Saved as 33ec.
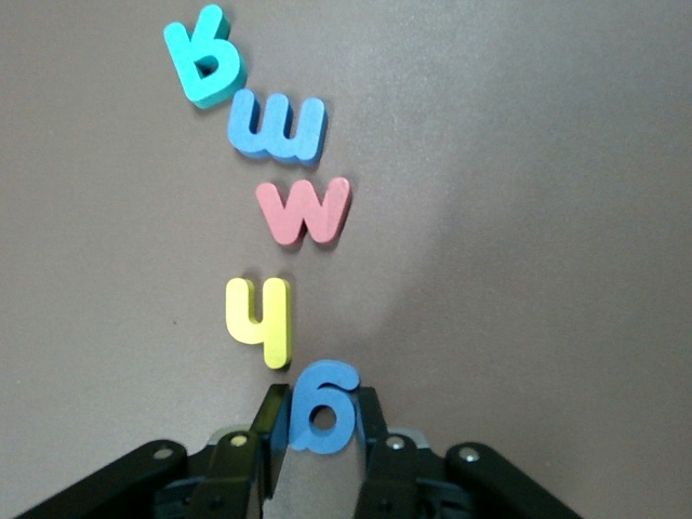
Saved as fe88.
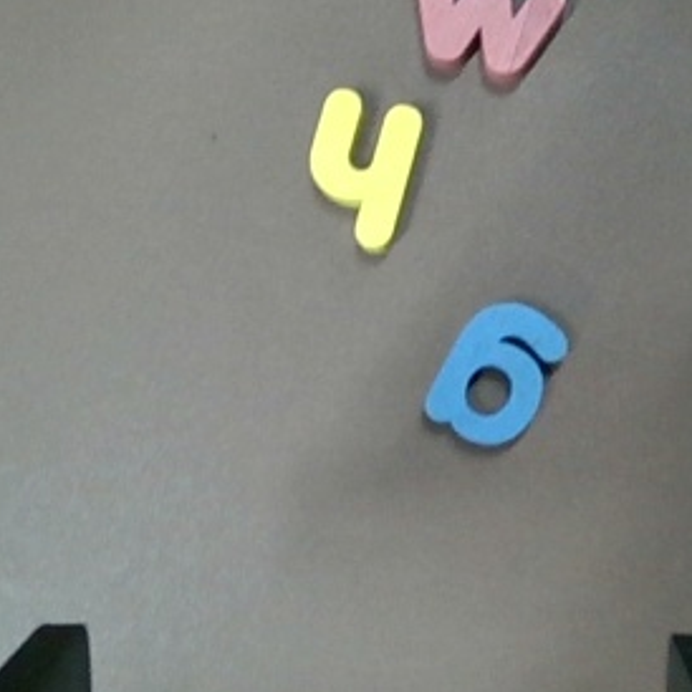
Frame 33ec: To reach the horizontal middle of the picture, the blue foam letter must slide right.
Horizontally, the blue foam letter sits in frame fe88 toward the right.
